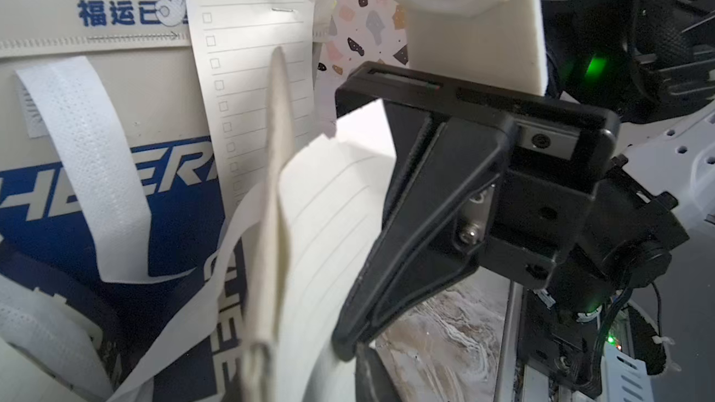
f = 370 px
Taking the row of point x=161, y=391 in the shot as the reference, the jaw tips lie above it.
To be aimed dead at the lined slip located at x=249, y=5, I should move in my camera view up.
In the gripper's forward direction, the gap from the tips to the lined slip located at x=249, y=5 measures 131 millimeters.
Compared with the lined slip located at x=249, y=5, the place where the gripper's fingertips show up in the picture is lower.
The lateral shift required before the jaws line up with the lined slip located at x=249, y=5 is 32 millimeters to the left.
